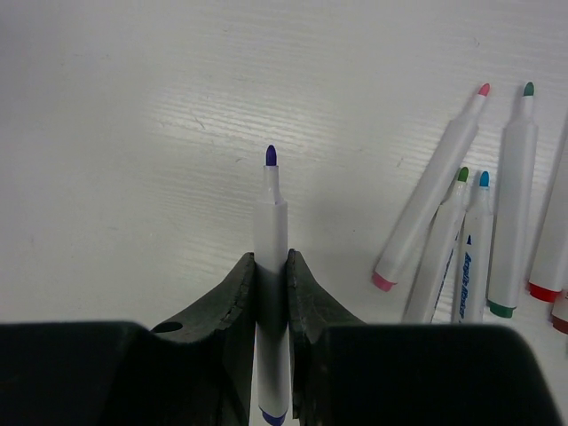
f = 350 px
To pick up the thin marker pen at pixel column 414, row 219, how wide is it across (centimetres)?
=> 1.4 cm.
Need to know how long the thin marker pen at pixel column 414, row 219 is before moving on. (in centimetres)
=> 11.3 cm.
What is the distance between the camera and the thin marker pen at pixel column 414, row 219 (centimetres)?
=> 17.9 cm.
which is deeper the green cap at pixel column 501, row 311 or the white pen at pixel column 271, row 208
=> The green cap.
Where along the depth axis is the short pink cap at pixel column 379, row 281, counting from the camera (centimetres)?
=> 18.6 cm.
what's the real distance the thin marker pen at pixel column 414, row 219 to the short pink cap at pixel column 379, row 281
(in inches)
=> 1.5 in.
